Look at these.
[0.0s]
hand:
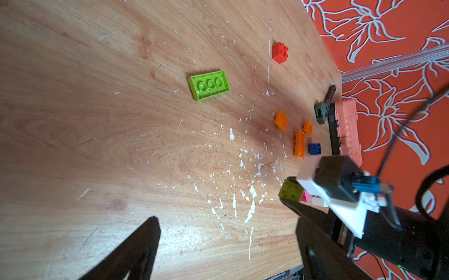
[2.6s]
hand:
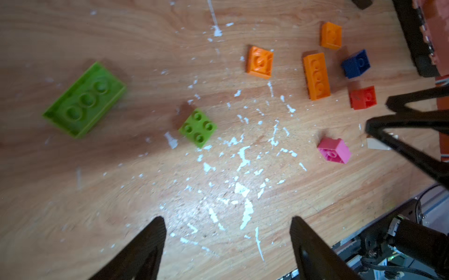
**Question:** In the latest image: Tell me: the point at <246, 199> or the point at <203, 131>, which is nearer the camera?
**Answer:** point at <203, 131>

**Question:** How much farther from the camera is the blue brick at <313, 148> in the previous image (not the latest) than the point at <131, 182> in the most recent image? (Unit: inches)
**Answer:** 11.0

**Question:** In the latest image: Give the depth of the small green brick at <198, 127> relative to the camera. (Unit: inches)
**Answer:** 6.9

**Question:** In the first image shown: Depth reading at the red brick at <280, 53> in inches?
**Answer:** 13.9

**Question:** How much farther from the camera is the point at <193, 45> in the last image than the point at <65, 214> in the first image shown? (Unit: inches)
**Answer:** 2.2

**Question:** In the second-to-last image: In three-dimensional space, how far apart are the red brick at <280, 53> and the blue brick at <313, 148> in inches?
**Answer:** 10.5

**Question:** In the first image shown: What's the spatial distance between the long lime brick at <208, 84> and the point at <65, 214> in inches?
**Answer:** 7.8

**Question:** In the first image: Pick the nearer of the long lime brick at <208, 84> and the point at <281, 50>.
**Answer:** long lime brick at <208, 84>

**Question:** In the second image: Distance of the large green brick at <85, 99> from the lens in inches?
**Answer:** 5.9

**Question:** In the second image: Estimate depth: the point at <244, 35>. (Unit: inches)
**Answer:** 8.4

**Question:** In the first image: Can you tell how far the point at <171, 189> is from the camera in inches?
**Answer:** 7.8

